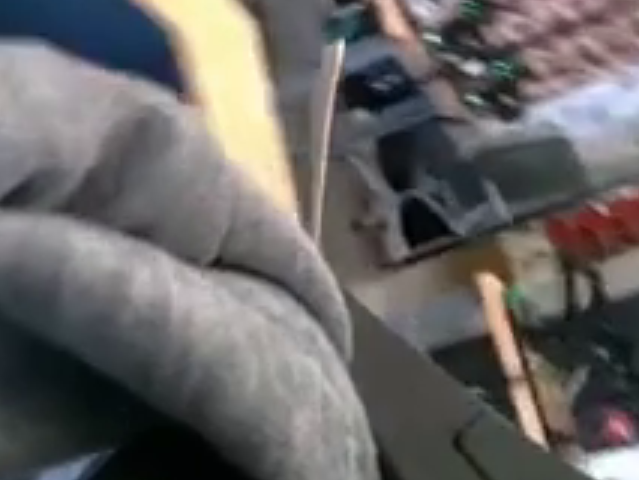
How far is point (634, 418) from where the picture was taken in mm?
3413

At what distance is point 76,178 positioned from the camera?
0.090 meters

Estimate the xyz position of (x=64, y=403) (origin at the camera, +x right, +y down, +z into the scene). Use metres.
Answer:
(-0.022, 0.014, 0.082)

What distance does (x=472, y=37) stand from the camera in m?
3.826

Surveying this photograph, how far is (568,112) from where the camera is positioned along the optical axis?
151.99 inches

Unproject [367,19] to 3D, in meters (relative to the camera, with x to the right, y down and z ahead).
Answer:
(0.158, -0.772, 3.414)

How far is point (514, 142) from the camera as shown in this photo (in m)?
3.863

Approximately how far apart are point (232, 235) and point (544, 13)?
393.1cm

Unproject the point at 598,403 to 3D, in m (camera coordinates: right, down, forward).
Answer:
(0.901, 0.534, 3.410)

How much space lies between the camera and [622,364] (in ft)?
11.569

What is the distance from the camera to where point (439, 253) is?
12.793 feet

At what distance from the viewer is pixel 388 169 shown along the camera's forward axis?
3.908 m

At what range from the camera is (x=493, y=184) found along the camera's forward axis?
3877mm
